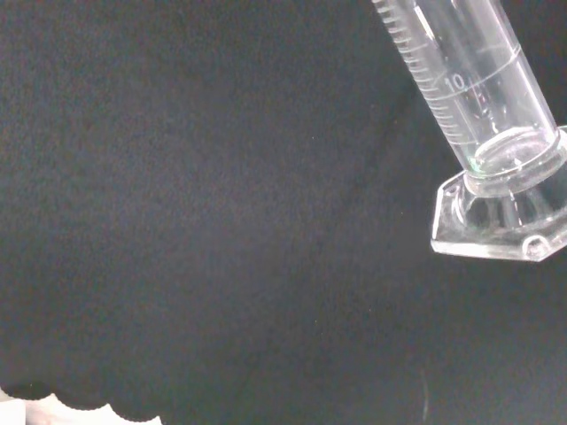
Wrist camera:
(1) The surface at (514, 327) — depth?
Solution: around 41.3 centimeters
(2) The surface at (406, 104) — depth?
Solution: around 32.5 centimeters
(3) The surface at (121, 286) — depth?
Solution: around 34.4 centimeters
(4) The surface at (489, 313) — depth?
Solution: around 40.4 centimeters
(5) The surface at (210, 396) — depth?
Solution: around 39.1 centimeters
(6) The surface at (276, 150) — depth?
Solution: around 32.4 centimeters
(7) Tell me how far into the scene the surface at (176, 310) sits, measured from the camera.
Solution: around 35.8 centimeters
